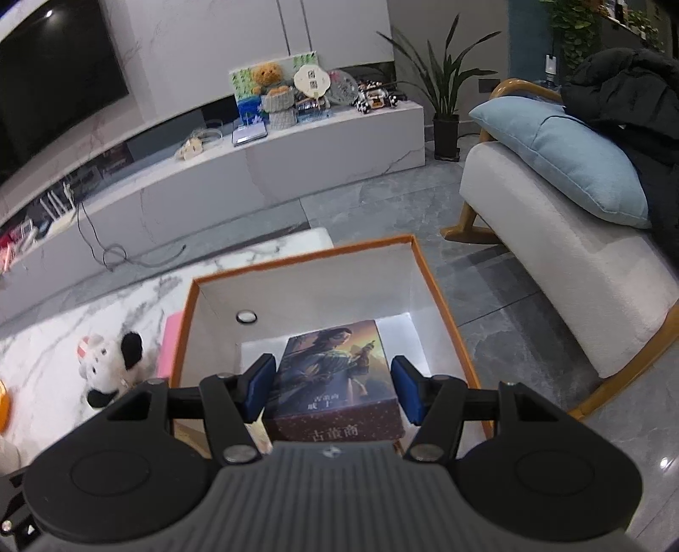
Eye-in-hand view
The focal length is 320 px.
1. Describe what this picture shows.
A black gripper with blue fingertips holds a dark illustrated box over an open white box with an orange rim, in a living room with a cushioned wooden chair, a potted plant and a wall-mounted screen.
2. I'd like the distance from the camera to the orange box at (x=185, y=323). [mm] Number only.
254
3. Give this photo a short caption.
Gripper holding a boxed game
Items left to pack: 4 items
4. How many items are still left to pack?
There are 4 items left to pack.
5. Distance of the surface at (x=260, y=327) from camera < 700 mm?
Yes
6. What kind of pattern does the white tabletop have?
Grey marble-like veins
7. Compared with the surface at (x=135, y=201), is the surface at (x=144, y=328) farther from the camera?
No
